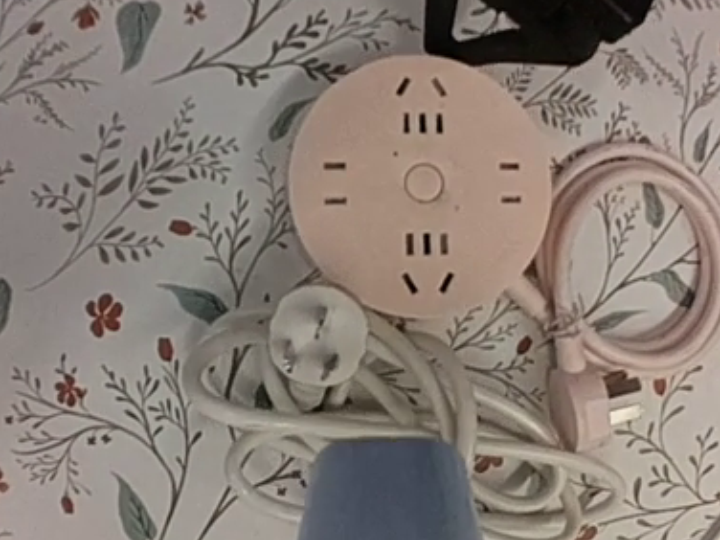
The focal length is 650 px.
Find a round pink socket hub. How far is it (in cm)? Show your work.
Pixel: (420, 163)
Edges: (290, 186), (550, 186)
Size in the image = 550 - 290 = 260 px
Real size ≈ 9.8 cm
Depth = focal length * real size / size in the image = 650 * 9.8 / 260 = 24.5 cm
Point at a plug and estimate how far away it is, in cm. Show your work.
Pixel: (316, 326)
Edges: (309, 386), (325, 286)
Size in the image = sqrt((325 - 309)^2 + (386 - 286)^2) = 101 px
Real size ≈ 3.6 cm
Depth = focal length * real size / size in the image = 650 * 3.6 / 101 = 23.2 cm
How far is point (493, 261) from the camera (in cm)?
24.2
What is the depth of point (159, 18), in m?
0.256
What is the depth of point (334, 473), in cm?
9.6
